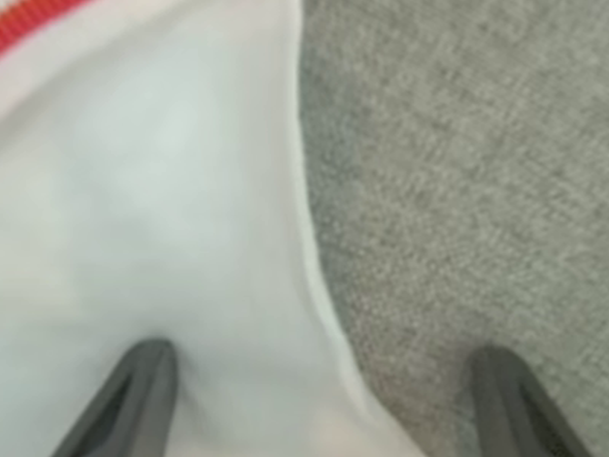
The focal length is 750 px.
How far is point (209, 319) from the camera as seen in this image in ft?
0.302

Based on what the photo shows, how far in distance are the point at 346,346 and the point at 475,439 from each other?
2.1 centimetres

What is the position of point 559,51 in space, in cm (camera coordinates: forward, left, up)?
(8.5, -2.8, 2.0)

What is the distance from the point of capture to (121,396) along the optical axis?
90 millimetres

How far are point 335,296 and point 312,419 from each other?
1.7 centimetres

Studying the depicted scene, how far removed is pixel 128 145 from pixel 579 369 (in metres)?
0.061

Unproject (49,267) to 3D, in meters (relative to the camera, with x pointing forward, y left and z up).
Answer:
(0.092, 0.032, -0.005)

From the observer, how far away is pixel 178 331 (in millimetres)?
94

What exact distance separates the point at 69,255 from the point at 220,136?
2.4 cm

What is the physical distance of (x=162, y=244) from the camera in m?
0.090

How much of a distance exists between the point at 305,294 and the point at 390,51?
0.096 feet

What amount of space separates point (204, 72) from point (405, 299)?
3.5 cm

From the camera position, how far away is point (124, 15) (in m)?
0.082

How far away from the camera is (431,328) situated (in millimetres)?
90

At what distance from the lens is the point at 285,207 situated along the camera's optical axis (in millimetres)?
86

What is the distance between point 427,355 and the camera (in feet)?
0.298

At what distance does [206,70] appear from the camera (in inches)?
3.36

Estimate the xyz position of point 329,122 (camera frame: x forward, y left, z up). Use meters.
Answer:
(0.086, -0.003, 0.012)
